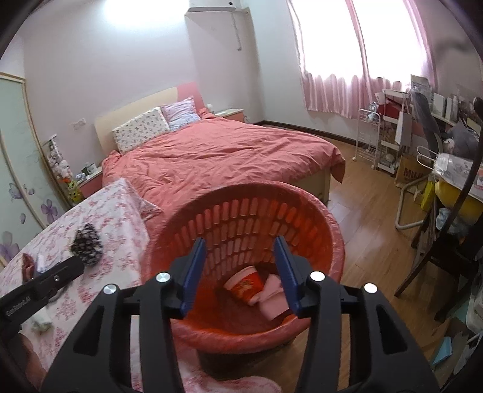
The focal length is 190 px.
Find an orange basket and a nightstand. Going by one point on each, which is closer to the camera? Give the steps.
Orange basket: pixel (238, 220), depth ≈ 37.9 cm
Nightstand: pixel (237, 115), depth ≈ 243.1 cm
Depths: 37.9 < 243.1
Closer to the camera: orange basket
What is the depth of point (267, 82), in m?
2.63
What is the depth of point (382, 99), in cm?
108.2
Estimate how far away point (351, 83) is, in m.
1.52
